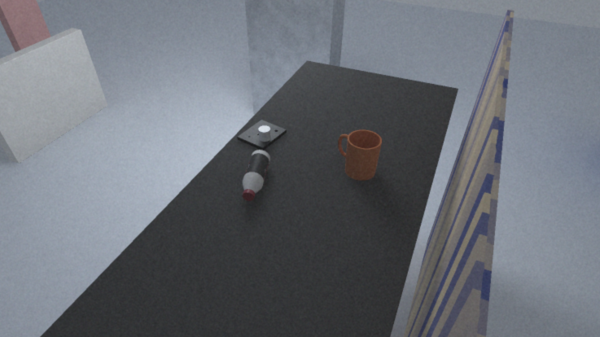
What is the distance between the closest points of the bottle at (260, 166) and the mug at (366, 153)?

19.5 cm.

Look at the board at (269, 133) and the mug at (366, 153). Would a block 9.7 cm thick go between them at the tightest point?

Yes.

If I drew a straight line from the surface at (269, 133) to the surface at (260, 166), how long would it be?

18.2 cm.

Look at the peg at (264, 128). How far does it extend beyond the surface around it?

3.4 cm.

